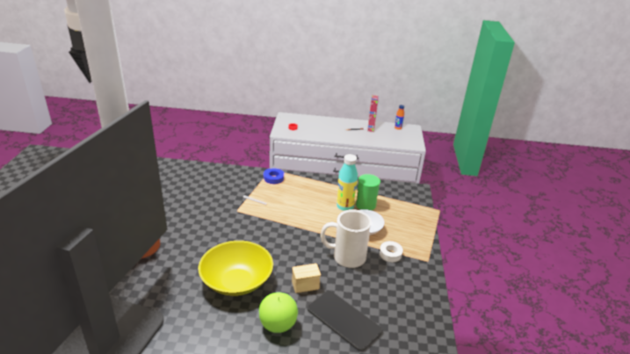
### I'd like to know how much farther the spot at pixel (340, 191) is than the bowl at (235, 267) from where the camera is. Answer in a sentence.
Behind the bowl at (235, 267), at a greater camera distance, sits the spot at pixel (340, 191), by 18.0 cm.

### Roughly how far is the spot at pixel (232, 254) from the bowl at (235, 267) in the actual scene? Answer in a sentence.
distance from the spot at pixel (232, 254) to the bowl at (235, 267) is roughly 3.2 cm

### Depth of the bottle at (347, 184) from the viewer? Answer in a sentence.
From the viewpoint of this photo, the bottle at (347, 184) is 131.6 cm away.

### For this image, determine the depth of the block at (306, 278). Answer in a sentence.
Measured from the camera, the block at (306, 278) is 108.9 cm away.

### Do you think the spot at pixel (132, 293) or the spot at pixel (97, 194) is closer to the camera? Answer in a sentence.
Checking the spot at pixel (132, 293) against the spot at pixel (97, 194), the one with less depth is the spot at pixel (97, 194).

### Find the distance between the spot at pixel (232, 254) and the camera. Answer in a sentence.
Along the camera's viewing axis, the spot at pixel (232, 254) is 116.7 cm out.

### is the spot at pixel (0, 184) further away than 300 cm from cam
True or false?
False.

